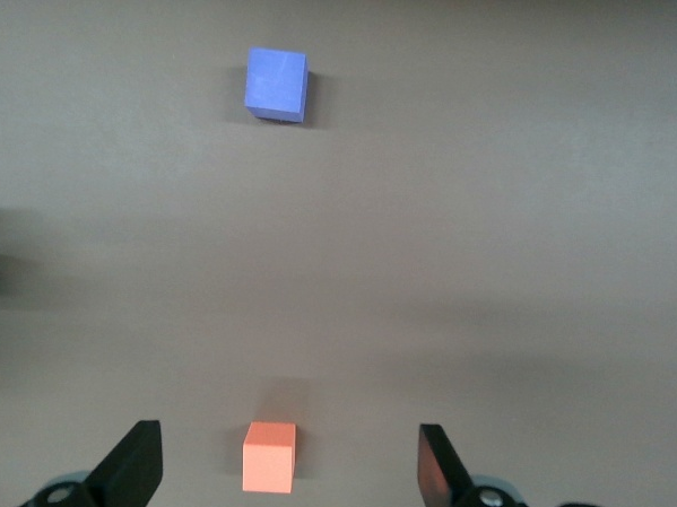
Ignoring sideways offset, the purple block at (276, 85) is ahead of the fingertips along the gripper's axis by 33.0cm.
Ignoring sideways offset, the orange block at (269, 457) is ahead of the fingertips along the gripper's axis by 35.1cm.
Along its own axes, the gripper should go toward the orange block at (269, 457) by 5.1cm left and 21.0cm down.
Measured against the claw, the purple block at (276, 85) lies left.
